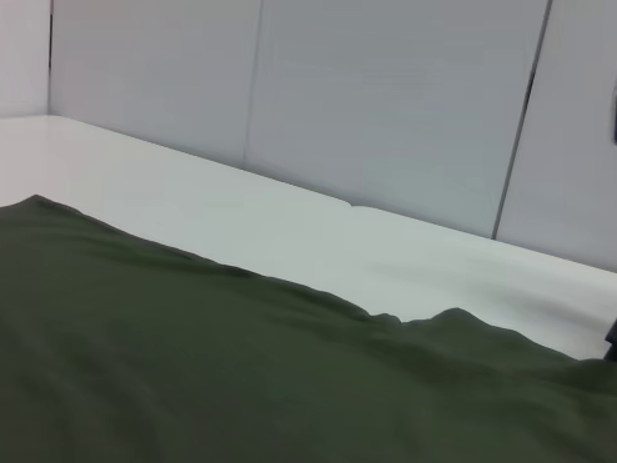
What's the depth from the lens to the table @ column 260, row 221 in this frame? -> Roughly 89.9 centimeters.
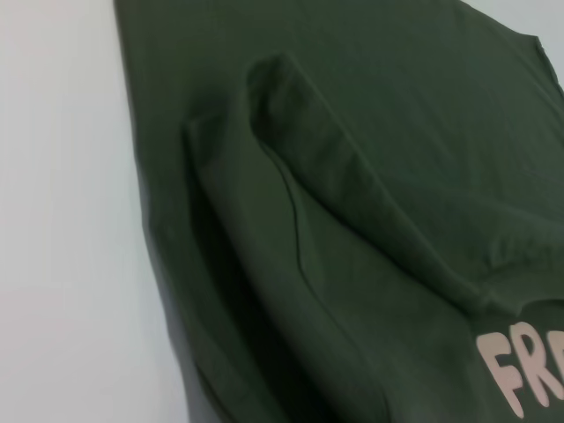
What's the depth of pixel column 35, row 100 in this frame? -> Roughly 22.3 centimeters.
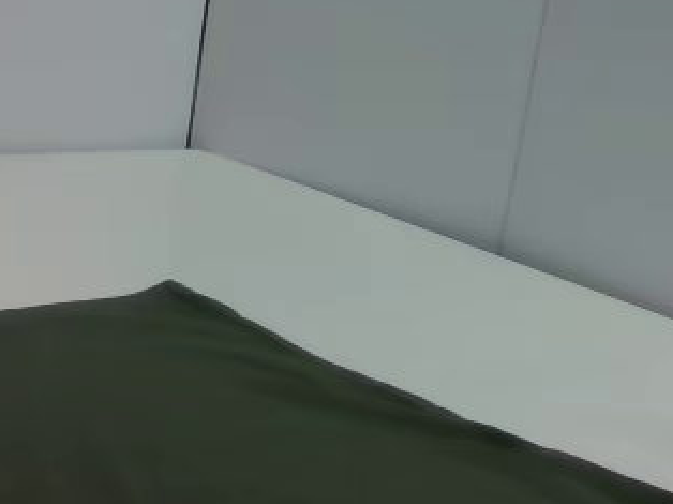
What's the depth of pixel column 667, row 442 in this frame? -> Roughly 77.2 centimeters.
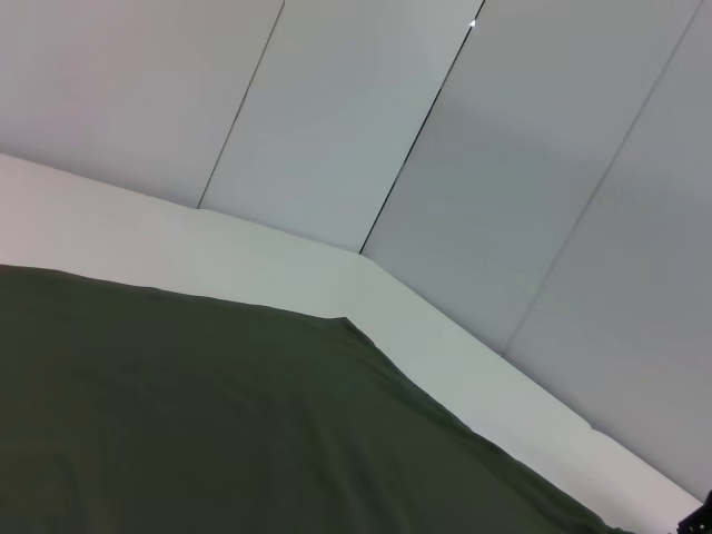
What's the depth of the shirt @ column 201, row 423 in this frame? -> Roughly 50.3 centimeters.
